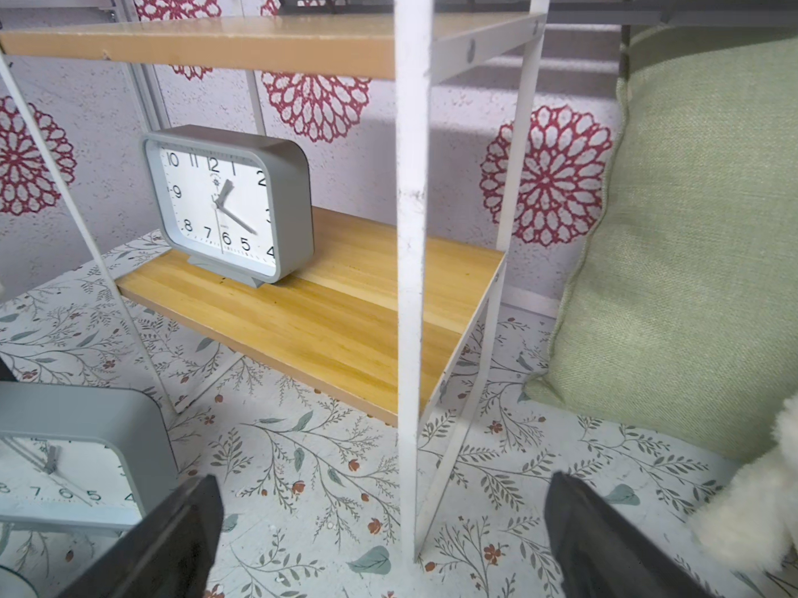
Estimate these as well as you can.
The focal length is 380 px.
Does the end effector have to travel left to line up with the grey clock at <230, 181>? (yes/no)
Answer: Yes.
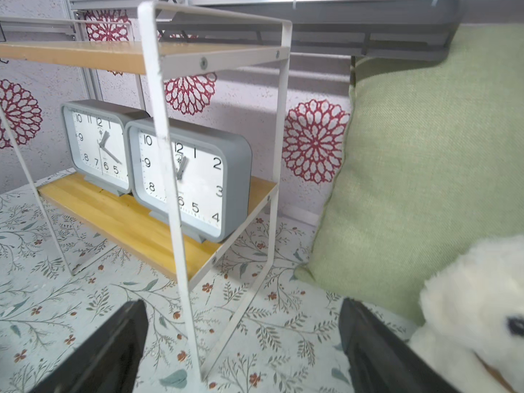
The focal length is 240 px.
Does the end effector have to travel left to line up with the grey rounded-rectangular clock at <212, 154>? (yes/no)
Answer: Yes.
